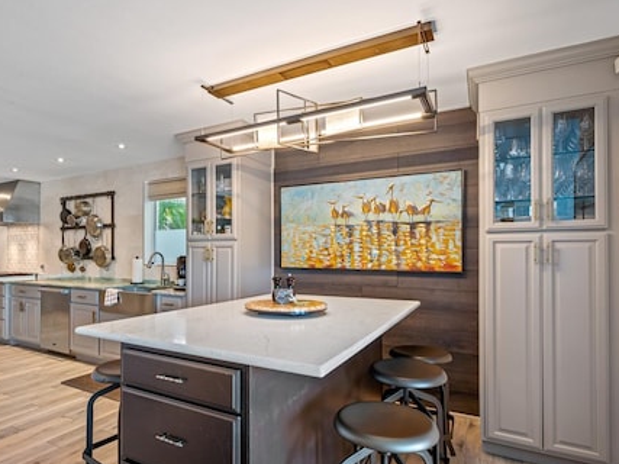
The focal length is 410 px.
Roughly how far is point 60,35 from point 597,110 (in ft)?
9.65

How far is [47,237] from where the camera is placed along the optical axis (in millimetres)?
5871

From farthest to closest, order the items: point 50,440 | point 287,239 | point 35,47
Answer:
point 287,239, point 50,440, point 35,47

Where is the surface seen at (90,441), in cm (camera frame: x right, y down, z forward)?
(-111, 106, 192)

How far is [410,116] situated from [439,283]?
5.63 feet

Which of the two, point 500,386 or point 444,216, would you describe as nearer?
point 500,386

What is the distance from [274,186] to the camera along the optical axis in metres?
4.07

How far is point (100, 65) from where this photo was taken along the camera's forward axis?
2389mm

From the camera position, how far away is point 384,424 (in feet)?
4.89

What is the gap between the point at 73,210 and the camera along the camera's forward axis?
5.61 meters

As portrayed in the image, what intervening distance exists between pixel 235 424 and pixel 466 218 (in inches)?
101

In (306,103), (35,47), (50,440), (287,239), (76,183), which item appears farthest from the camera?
(76,183)

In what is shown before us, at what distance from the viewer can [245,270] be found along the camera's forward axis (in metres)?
3.67

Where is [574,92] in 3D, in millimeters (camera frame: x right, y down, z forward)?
(1486, -792, 2587)

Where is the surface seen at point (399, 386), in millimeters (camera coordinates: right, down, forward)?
(408, 726, 1966)

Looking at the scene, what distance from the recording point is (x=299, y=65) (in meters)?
2.50

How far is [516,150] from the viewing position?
8.97ft

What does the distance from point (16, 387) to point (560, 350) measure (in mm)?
4284

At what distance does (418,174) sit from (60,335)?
14.3 feet

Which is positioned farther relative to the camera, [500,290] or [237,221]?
[237,221]

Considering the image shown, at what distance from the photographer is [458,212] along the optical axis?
3.33 metres

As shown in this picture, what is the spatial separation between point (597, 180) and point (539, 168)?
0.28 m

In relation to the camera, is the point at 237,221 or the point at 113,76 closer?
the point at 113,76
